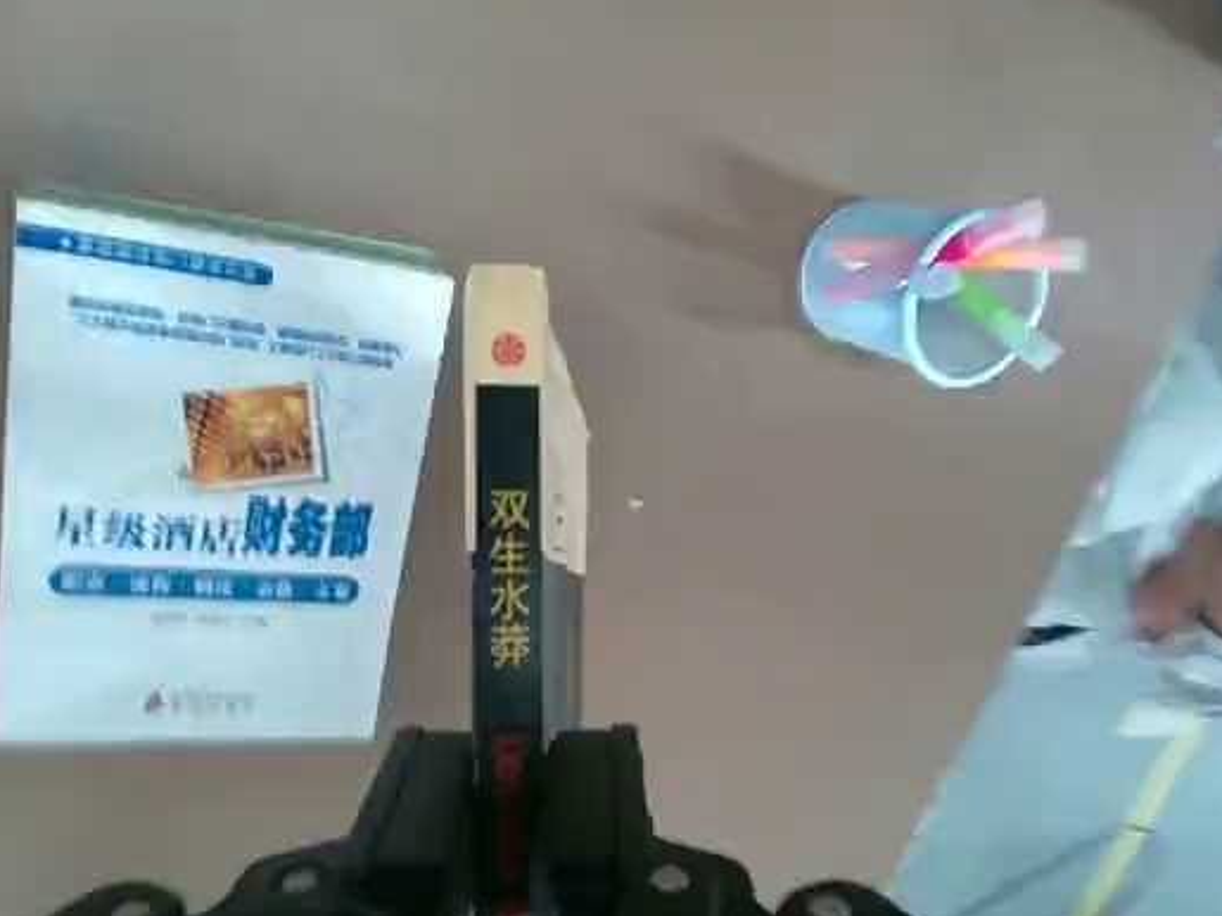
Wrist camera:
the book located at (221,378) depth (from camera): 38.5 cm
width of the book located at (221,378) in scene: 16.8 cm
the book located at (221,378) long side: 24.5 cm
